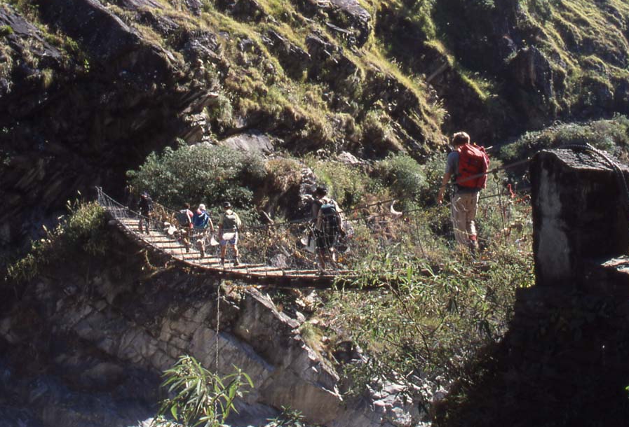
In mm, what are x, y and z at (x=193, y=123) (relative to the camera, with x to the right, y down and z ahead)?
(-2538, -1897, 15081)

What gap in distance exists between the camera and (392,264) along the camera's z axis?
19.1 ft

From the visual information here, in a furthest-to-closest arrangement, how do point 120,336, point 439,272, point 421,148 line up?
point 421,148
point 120,336
point 439,272

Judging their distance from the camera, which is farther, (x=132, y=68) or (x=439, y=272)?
(x=132, y=68)

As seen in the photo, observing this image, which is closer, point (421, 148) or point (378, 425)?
point (378, 425)

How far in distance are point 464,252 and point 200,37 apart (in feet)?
37.9

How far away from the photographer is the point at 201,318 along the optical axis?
39.8ft

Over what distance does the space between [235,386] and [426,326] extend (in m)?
1.70

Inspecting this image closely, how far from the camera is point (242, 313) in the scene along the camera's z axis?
1230cm

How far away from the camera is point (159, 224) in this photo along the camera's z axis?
12.2m

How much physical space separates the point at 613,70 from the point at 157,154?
1949 centimetres

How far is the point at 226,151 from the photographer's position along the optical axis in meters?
14.6

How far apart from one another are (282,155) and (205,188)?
3116 mm

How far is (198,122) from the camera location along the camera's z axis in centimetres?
1516

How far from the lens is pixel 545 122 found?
77.4 ft

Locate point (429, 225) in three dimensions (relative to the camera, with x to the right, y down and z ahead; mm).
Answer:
(1392, 140, 8629)

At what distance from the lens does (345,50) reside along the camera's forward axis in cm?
1989

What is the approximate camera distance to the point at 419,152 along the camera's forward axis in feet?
65.6

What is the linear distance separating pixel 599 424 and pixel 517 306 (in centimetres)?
102

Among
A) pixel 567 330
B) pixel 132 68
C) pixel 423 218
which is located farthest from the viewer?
pixel 132 68

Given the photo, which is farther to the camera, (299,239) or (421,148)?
(421,148)

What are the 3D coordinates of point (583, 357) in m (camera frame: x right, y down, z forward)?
(1.62, 0.87, 4.28)

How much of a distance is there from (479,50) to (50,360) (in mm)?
18035
